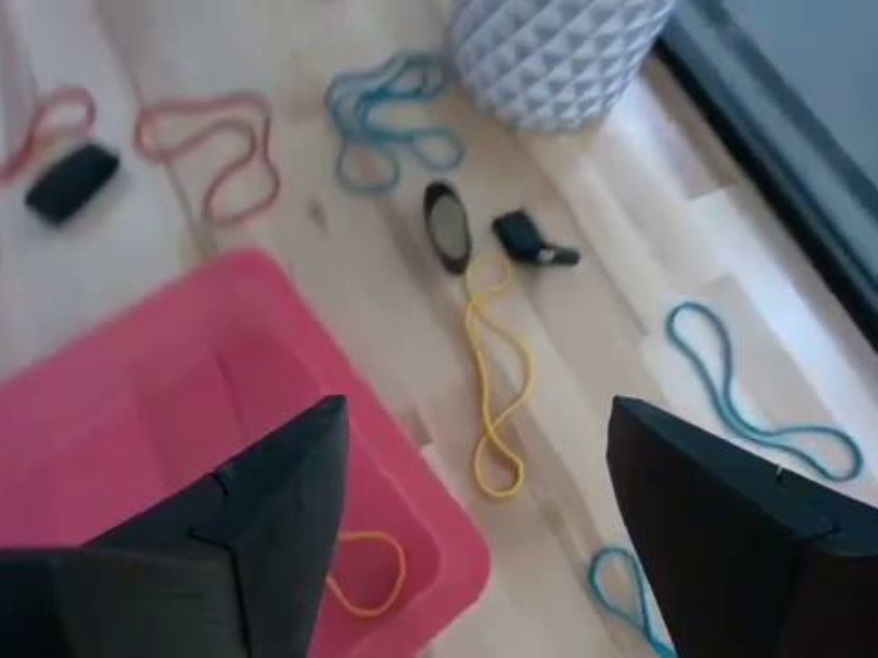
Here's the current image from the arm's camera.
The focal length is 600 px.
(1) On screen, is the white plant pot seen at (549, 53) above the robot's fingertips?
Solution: Yes.
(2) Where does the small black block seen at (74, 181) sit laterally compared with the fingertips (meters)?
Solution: Probably 0.214 m to the left.
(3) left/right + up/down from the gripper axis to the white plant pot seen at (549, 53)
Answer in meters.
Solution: In the gripper's frame, pointing the fingers straight at the white plant pot seen at (549, 53) calls for a shift of 0.055 m to the right and 0.083 m up.
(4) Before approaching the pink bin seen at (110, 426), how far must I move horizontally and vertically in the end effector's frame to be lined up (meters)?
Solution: The sideways and vertical offset from the gripper's axis to the pink bin seen at (110, 426) is 0.177 m to the left and 0.099 m down.
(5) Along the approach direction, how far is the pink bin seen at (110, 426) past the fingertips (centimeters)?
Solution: Estimated 17.0 cm.
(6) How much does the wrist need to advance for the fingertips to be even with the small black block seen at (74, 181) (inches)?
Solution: The small black block seen at (74, 181) is 9.6 in ahead.
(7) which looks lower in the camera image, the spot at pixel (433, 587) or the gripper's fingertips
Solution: The spot at pixel (433, 587) is lower in the camera image.
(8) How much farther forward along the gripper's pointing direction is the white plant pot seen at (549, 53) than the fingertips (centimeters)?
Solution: Around 27.4 cm to go.
